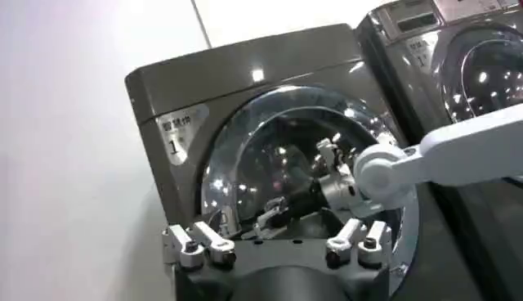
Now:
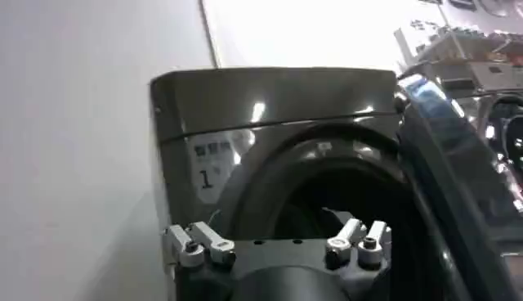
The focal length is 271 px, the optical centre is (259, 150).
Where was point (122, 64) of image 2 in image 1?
[109, 54]
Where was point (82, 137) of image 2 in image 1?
[85, 126]
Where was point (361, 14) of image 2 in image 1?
out of view
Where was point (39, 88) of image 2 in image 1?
[41, 89]
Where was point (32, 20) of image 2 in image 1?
[21, 26]
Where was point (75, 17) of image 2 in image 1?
[58, 16]
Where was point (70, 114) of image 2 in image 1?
[71, 108]
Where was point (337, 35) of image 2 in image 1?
out of view
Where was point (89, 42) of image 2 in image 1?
[75, 38]
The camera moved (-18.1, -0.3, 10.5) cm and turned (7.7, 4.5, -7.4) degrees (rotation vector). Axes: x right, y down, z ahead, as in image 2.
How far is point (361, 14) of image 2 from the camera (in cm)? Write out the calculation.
Match in image 1: out of view, so can't triangulate
Depth ~ 201.7 cm
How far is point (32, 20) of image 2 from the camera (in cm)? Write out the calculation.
Match in image 1: (21, 26)
Lens distortion: small
Corrected for the turn = (21, 26) rotated by (-7.7, -4.5, 7.4) degrees = (13, 30)
Shift in x = 13 - 32 = -19 px
Pixels from centre = 13 - 259 = -246 px
Depth = (focal length * move right - pixels from centre * move ahead) / shift = (271 * (-18.1) - (-246) * 10.5) / (-19) = (-4905.1 - (-2583)) / (-19) = -2322.1 / (-19) = 122.2 cm
